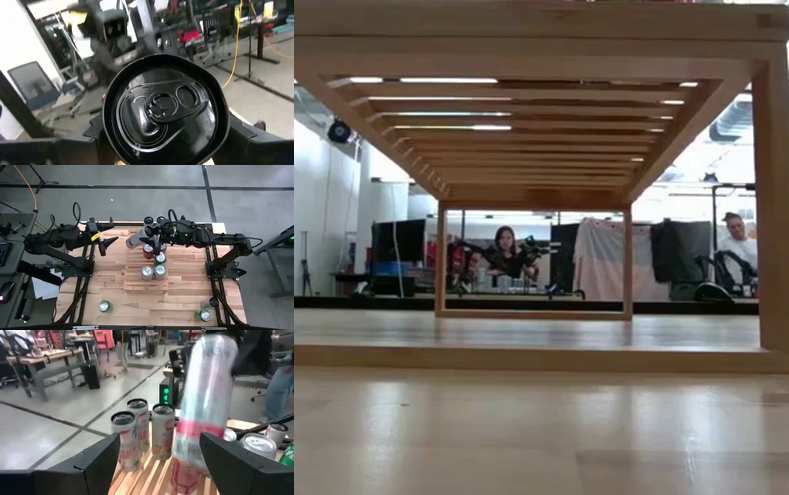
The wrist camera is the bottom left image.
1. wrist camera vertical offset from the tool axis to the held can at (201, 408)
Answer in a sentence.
Nudge it 5 millimetres up.
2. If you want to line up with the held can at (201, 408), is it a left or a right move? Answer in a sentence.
It's right for the held can at (201, 408).
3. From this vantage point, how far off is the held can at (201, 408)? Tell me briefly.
Somewhere near 162 millimetres.
